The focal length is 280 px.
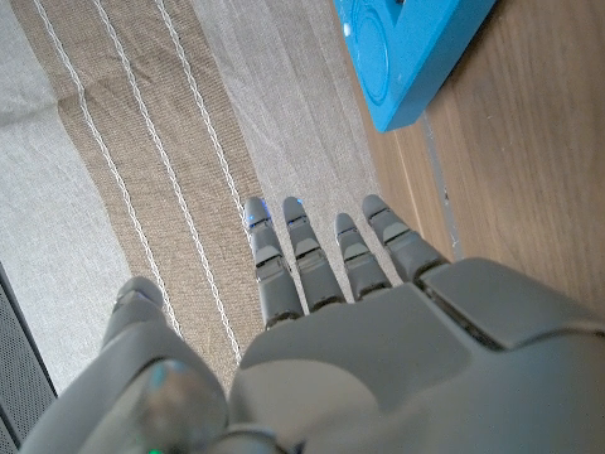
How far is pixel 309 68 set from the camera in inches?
20.79

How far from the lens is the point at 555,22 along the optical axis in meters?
0.133

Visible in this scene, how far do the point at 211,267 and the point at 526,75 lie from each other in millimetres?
542

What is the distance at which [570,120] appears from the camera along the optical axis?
140 millimetres

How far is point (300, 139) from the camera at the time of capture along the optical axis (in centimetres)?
54.4

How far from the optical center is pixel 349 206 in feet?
1.829

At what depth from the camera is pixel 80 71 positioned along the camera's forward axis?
1.770ft

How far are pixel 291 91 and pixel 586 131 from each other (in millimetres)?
468

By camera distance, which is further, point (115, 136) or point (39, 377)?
point (39, 377)

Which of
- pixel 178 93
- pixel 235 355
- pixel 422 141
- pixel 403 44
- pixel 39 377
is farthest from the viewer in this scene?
pixel 39 377

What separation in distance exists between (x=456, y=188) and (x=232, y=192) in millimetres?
406

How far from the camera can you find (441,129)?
0.261 metres

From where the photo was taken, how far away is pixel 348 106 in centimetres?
53.6

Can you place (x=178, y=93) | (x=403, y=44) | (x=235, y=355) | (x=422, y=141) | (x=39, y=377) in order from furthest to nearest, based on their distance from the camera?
(x=39, y=377) > (x=235, y=355) > (x=178, y=93) > (x=422, y=141) > (x=403, y=44)

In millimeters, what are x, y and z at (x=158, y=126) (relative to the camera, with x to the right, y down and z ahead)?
(-282, -179, 540)

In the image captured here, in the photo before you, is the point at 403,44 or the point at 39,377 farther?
the point at 39,377

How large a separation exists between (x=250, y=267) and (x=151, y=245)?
0.210 metres

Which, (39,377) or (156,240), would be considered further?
(39,377)

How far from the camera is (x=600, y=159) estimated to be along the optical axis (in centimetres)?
13.2

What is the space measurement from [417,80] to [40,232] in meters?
0.750

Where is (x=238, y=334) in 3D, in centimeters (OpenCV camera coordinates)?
(-13.6, 21.1, 58.6)

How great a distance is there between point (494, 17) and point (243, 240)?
48.1 centimetres

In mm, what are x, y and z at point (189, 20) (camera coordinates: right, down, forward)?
(-212, -354, 525)
